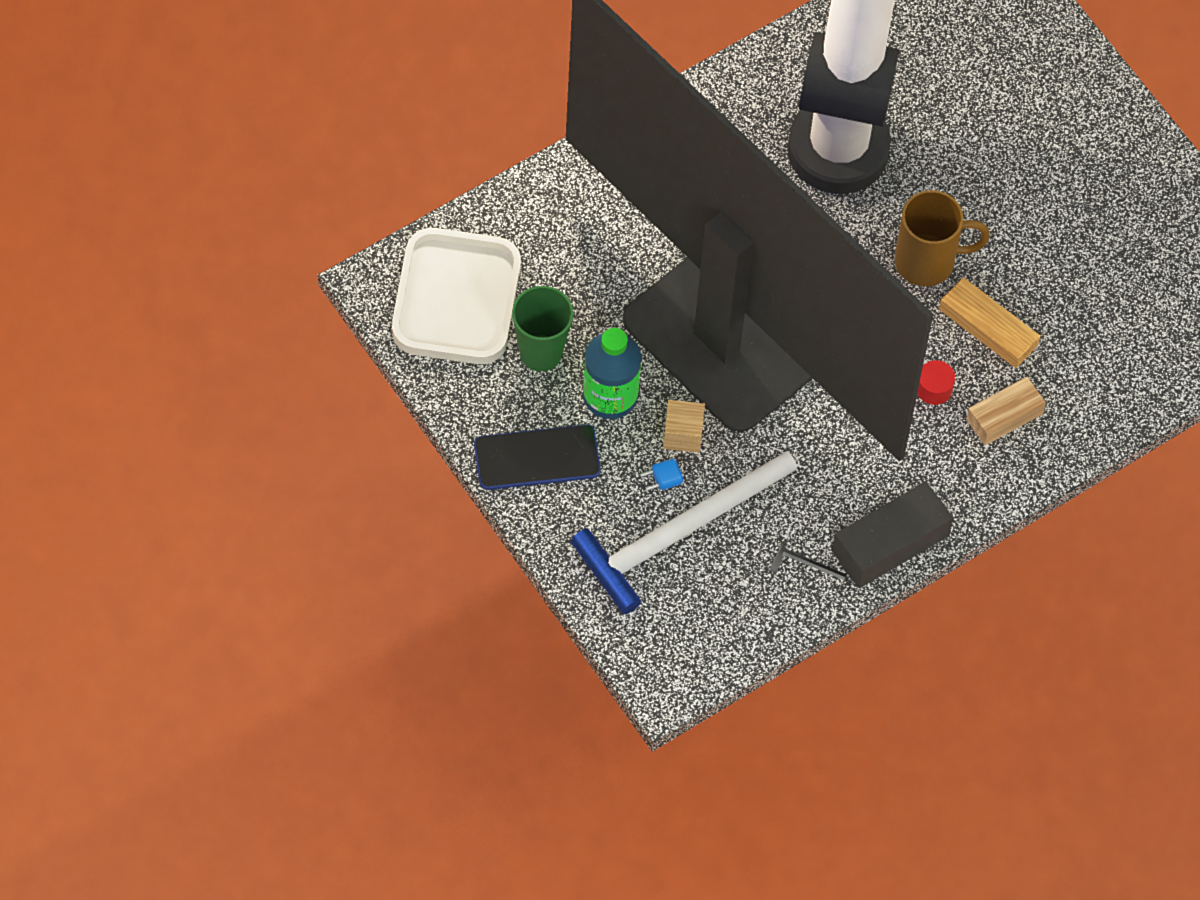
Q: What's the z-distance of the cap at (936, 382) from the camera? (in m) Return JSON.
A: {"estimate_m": 5.54}
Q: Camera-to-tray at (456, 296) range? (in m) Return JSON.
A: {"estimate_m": 5.61}
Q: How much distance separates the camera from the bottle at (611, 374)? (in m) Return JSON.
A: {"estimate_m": 5.45}
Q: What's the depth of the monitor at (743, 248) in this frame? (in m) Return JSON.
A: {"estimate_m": 5.33}
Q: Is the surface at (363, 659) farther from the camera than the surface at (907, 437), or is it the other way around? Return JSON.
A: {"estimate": "surface at (363, 659)"}
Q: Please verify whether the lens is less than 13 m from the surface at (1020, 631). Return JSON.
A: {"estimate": true}
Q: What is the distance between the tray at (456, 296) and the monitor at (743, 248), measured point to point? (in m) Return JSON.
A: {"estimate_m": 0.44}
